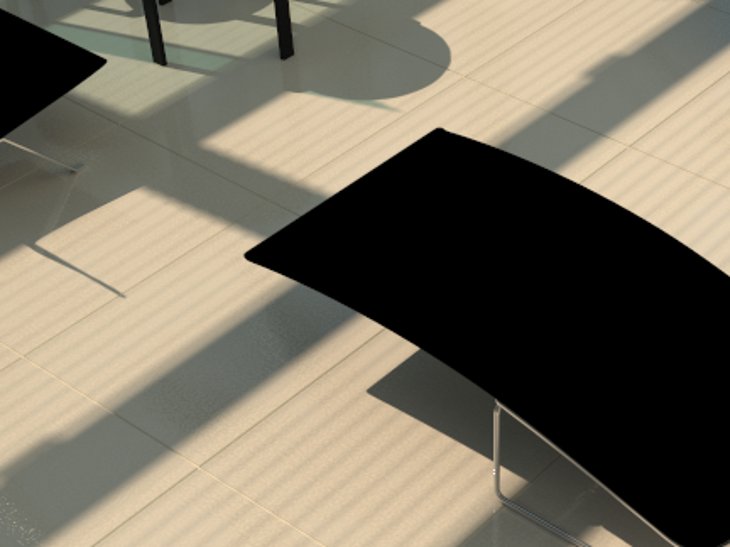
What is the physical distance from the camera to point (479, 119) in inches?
236

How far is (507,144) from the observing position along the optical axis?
19.1ft

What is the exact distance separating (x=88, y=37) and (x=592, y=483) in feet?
10.9

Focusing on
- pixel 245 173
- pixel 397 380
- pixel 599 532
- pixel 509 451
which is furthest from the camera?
pixel 245 173

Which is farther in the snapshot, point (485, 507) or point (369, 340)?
point (369, 340)

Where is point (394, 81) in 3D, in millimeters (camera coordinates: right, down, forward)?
(129, -763, 6237)

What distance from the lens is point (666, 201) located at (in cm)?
548

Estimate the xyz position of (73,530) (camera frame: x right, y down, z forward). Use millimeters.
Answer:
(-846, 748, 4312)

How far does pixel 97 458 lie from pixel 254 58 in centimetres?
239

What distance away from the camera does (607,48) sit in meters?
6.39

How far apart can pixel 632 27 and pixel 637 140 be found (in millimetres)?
871

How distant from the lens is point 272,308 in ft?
16.7

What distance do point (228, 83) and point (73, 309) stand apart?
1.50m

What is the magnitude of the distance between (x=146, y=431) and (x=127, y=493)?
0.27 metres

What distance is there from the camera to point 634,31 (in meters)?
6.49

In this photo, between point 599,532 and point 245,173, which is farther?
point 245,173

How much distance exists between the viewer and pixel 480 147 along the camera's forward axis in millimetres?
4977

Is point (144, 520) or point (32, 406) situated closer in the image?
point (144, 520)

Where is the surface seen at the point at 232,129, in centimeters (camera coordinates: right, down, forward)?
(-51, -54, 600)

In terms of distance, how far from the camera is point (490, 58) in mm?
6355

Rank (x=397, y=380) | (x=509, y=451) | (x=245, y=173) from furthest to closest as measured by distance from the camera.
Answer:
(x=245, y=173) > (x=397, y=380) > (x=509, y=451)

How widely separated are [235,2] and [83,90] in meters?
0.90

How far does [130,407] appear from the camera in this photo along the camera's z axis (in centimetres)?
473
